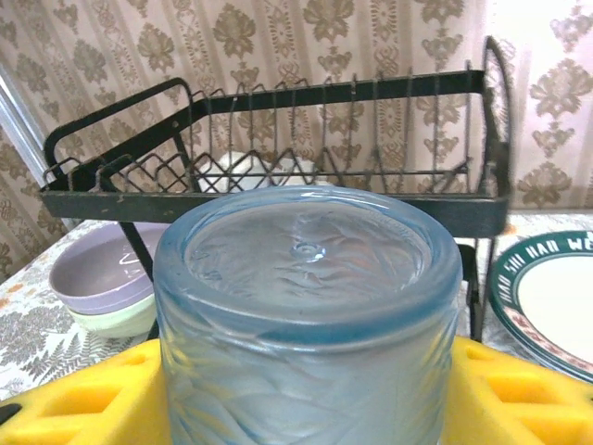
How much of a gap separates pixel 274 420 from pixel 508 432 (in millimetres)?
41

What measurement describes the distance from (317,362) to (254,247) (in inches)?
2.01

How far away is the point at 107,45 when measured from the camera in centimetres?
59.1

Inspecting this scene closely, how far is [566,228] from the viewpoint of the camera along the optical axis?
0.473m

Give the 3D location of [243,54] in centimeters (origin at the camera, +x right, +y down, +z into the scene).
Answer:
(-8.4, -25.1, 53.8)

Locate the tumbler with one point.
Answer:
[306, 307]

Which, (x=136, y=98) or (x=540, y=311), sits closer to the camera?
(x=136, y=98)

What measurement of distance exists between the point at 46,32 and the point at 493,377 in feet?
2.602

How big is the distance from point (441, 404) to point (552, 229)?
0.502m

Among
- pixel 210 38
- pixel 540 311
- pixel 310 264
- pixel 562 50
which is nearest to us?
pixel 310 264

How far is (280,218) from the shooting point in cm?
10.9

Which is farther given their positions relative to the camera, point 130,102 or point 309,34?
point 309,34

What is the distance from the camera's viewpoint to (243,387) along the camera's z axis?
0.210ft

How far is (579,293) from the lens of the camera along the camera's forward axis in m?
0.359

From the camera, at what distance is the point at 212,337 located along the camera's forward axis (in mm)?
64

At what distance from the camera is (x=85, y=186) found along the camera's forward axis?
237 millimetres

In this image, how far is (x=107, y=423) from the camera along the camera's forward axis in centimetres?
6.3

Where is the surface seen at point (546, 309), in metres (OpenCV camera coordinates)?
(0.241, 0.085, 0.349)
